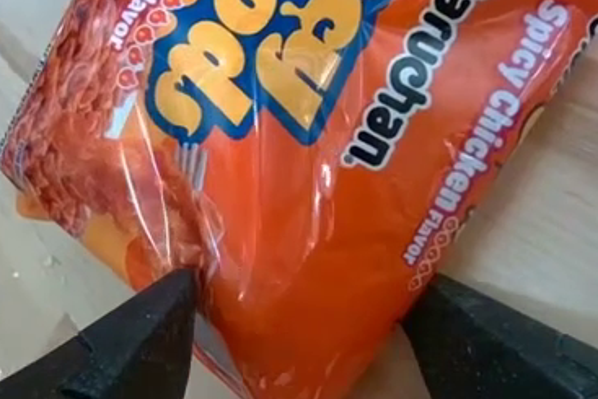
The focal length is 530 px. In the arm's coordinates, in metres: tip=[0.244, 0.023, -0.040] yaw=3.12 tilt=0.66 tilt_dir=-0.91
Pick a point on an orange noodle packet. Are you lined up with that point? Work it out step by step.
Orange noodle packet: pixel (307, 64)
Where the gripper would land if lowered straight down: (315, 300)
Gap right in the image: about 0.007 m
Gap up in the image: about 0.040 m
Image right, in the arm's axes = (cos(yaw), sin(yaw)) = (cos(3.12), sin(3.12)) = (-1.000, 0.022)
Image up, in the arm's axes = (-sin(yaw), cos(yaw)) = (-0.022, -1.000)
Move = gap right * image right + gap up * image up = 0.007 * (-1.000, 0.022) + 0.040 * (-0.022, -1.000) = (-0.008, -0.040) m
New position = tip + move = (0.244, 0.023) + (-0.008, -0.040) = (0.236, -0.017) m
Distance to move = sqrt((-0.008)^2 + (-0.040)^2) = 0.041 m
Lined up (within 0.02 m)? 0.041 >= 0.02, so no
